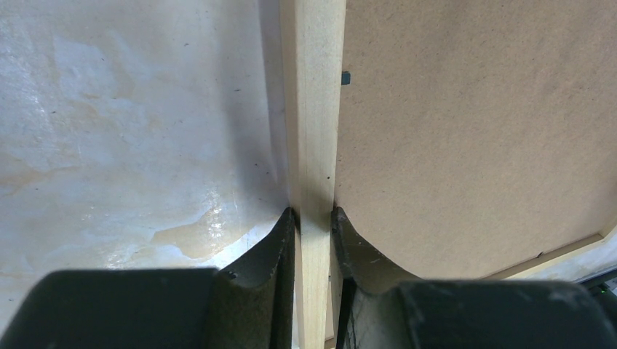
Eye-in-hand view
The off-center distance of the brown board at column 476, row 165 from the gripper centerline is ninety millimetres to the right.
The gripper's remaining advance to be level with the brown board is thirty-three millimetres.
